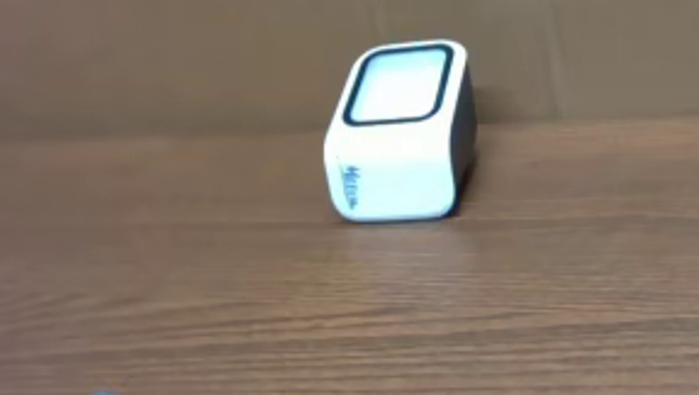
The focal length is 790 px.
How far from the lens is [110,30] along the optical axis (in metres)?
0.815

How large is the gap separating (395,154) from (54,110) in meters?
0.506

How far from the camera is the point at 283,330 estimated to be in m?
0.475

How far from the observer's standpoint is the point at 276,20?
28.48 inches

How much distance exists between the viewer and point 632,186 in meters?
0.515

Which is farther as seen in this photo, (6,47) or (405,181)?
(6,47)

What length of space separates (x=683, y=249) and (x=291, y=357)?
9.02 inches

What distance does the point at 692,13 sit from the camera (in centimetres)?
55.2

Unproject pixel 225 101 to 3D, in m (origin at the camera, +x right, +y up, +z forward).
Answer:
(-0.115, 0.093, 0.793)

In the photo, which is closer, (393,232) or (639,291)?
(639,291)

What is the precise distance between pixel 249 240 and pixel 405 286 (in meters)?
0.150

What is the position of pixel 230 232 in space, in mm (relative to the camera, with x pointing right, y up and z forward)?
(-82, -25, 603)

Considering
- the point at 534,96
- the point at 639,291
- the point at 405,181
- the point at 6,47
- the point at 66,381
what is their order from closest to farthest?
1. the point at 639,291
2. the point at 66,381
3. the point at 405,181
4. the point at 534,96
5. the point at 6,47

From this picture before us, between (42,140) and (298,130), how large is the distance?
12.36 inches

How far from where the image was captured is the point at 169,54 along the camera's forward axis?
2.616 ft

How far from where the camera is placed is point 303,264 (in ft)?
1.756

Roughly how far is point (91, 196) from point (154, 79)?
0.477 ft

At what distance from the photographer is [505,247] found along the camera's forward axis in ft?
1.603

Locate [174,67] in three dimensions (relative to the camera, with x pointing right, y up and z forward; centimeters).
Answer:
(-16.3, 12.6, 80.1)

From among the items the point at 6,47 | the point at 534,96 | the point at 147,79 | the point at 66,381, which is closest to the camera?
the point at 66,381

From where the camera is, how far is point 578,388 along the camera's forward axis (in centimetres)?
36.4

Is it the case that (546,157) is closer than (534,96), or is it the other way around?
(546,157)

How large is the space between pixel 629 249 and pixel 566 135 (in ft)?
0.596
